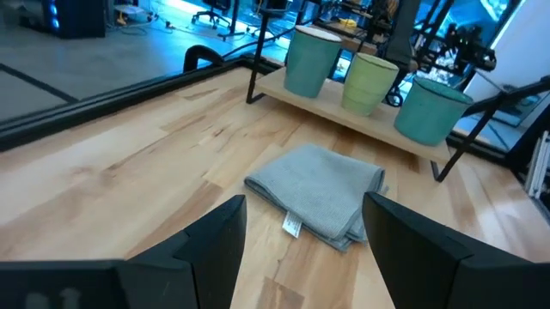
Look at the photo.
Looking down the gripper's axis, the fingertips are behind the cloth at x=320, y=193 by 23.2 cm.
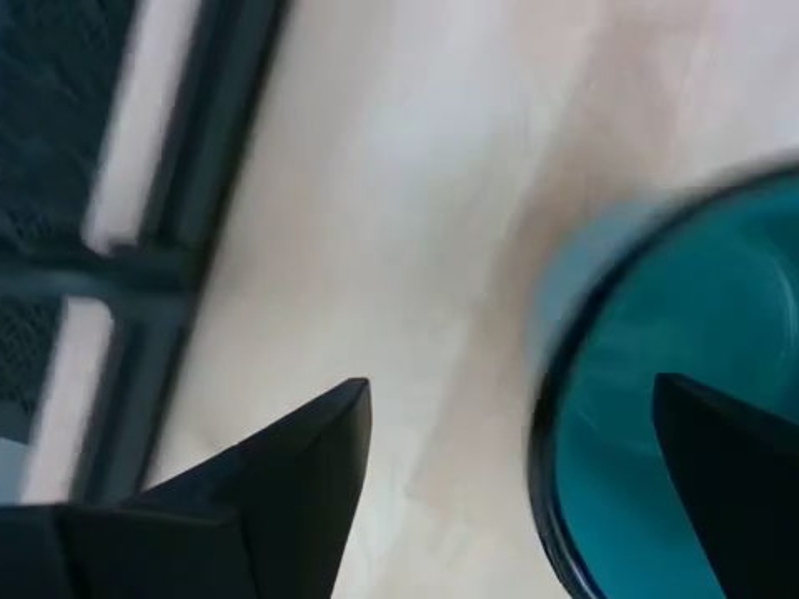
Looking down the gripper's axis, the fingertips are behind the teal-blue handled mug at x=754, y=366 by 7.1 cm.
